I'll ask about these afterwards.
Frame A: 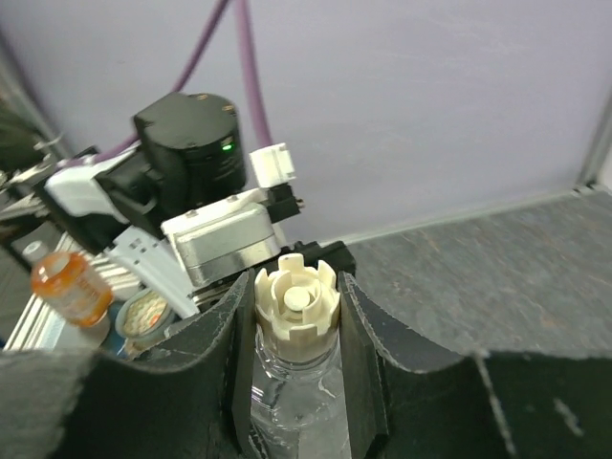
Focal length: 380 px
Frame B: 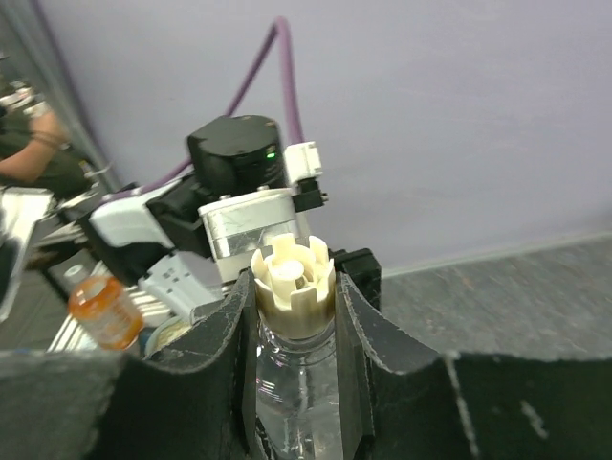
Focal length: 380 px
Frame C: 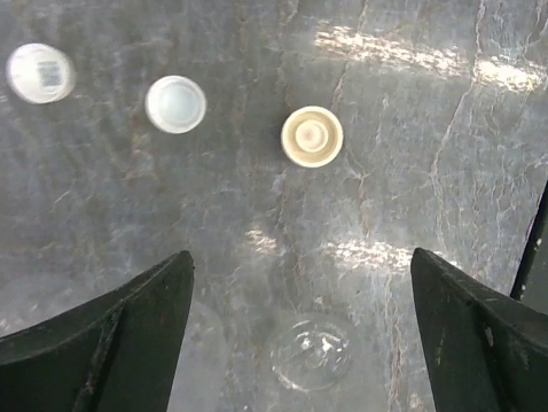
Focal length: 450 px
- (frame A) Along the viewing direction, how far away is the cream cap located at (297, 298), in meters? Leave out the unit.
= 0.131
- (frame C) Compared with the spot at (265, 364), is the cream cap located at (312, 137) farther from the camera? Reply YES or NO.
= NO.
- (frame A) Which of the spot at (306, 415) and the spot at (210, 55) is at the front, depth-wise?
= spot at (306, 415)
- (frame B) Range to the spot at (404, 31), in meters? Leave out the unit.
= 0.579
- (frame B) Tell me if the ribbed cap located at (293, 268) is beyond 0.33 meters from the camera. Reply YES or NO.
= NO.
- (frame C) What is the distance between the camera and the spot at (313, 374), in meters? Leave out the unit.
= 0.301
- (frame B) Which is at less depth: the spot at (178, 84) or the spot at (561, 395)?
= spot at (561, 395)
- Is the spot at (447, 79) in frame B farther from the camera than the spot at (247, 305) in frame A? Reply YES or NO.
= YES.
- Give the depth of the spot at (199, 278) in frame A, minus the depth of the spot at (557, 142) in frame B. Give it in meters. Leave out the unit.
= -0.539
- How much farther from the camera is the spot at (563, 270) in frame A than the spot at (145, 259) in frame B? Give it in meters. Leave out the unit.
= 0.151
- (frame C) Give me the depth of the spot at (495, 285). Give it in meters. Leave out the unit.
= 0.284
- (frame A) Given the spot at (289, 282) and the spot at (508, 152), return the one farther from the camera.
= spot at (508, 152)
